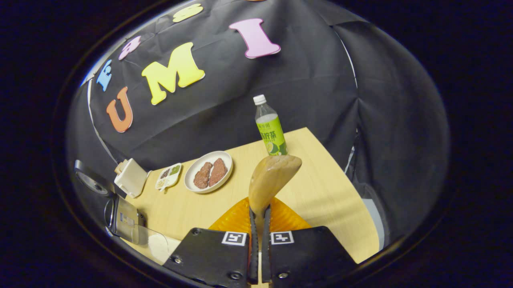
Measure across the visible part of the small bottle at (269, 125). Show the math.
Real size ≈ 5.9 cm
Opposite edges: (258, 129), (280, 122)
Size in the image = √((280 - 258)² + (129 - 122)²) = 23 px
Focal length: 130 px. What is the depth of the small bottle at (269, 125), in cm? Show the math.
Distance = focal length × real size / size in the image = 130 × 5.9 / 23 = 33.3 cm
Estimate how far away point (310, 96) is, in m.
0.545
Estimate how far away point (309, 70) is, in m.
0.473
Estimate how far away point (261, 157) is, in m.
0.435
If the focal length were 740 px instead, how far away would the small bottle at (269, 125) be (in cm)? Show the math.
Distance = focal length × real size / size in the image = 740 × 5.9 / 23 = 189.8 cm
